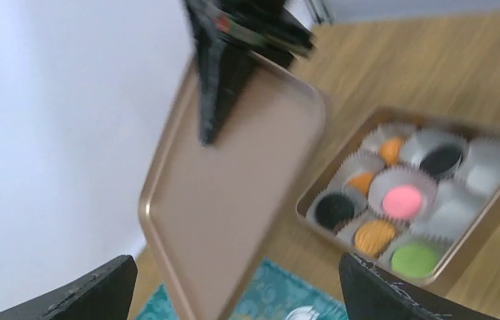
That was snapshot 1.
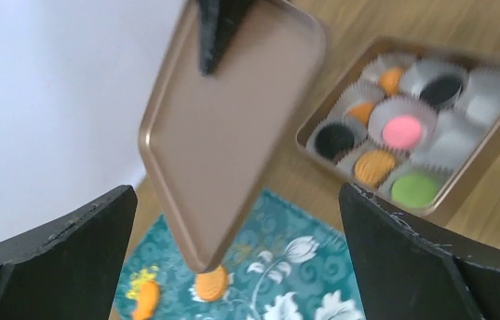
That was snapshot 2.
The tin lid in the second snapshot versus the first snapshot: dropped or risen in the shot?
Risen

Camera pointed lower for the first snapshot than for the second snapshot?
No

